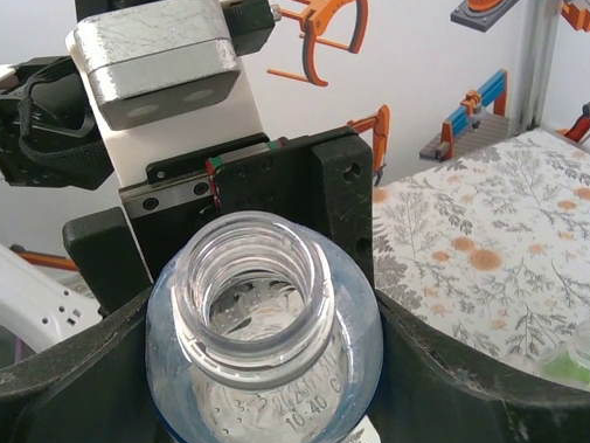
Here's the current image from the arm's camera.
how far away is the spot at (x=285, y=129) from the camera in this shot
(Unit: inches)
Looks like 29.5 inches.
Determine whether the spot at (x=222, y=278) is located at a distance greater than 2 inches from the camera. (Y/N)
Y
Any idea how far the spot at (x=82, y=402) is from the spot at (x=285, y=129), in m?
Looks like 0.699 metres.
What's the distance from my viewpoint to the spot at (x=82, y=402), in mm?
75 millimetres, roughly.
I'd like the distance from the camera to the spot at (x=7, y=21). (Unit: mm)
That's 521 millimetres.
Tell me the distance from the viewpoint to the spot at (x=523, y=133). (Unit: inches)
That's 33.0 inches.
